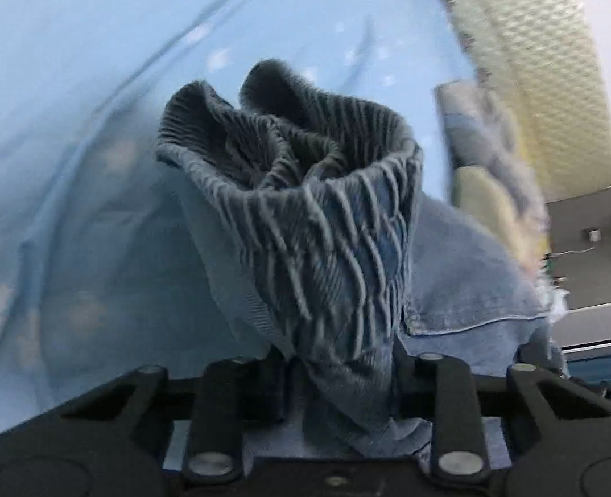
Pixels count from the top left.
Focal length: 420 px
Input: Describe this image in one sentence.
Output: A black gripper holds a bunched-up denim garment by its elastic waistband above a light blue patterned sheet, with other fabric and a cream quilted surface off to the right.
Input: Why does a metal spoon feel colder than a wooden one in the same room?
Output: Metal conducts heat away from your hand faster than wood does.
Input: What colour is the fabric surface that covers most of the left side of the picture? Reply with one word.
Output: Blue
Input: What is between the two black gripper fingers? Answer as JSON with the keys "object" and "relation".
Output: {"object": "denim garment with a gathered elastic waistband", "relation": "between the gripper fingers"}
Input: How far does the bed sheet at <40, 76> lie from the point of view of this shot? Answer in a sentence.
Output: The camera is 9.1 inches from the bed sheet at <40, 76>.
